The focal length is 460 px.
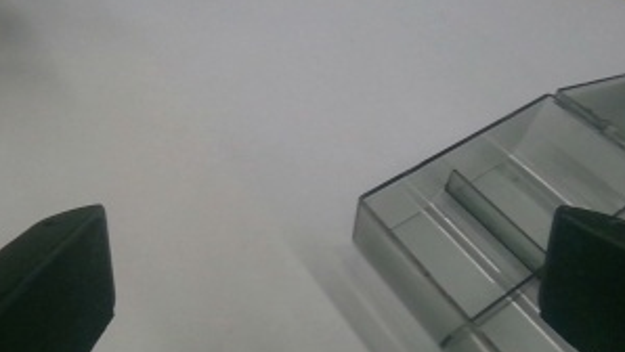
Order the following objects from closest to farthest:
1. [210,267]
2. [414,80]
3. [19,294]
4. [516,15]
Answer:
[19,294] → [210,267] → [414,80] → [516,15]

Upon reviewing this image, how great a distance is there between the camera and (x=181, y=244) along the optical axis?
0.223 metres

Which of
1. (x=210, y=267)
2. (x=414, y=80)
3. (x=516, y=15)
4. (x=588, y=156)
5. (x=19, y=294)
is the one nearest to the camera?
(x=19, y=294)

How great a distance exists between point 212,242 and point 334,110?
0.116m

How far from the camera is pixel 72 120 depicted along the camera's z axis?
0.272 metres

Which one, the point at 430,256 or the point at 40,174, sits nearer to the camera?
the point at 430,256

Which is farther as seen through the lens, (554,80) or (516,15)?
(516,15)

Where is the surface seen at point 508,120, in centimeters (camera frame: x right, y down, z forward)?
(9.2, -2.6, 22.5)

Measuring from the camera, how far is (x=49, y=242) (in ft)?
0.226

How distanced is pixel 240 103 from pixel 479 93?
15.3 cm

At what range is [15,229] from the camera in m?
0.221

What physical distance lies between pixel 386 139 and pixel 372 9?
137mm

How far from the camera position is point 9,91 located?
0.285m

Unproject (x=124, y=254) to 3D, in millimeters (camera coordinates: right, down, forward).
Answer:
(-93, 39, 217)

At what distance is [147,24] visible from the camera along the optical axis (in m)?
0.338

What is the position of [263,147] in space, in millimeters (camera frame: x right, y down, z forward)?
(-29, -16, 265)

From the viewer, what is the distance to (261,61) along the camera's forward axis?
0.315 meters

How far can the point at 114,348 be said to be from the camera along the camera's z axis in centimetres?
18.8

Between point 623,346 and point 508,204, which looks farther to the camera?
point 508,204

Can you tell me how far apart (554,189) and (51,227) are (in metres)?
0.247

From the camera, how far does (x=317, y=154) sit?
0.867 ft

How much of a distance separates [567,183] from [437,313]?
0.120 metres

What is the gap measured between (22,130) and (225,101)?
0.411 ft
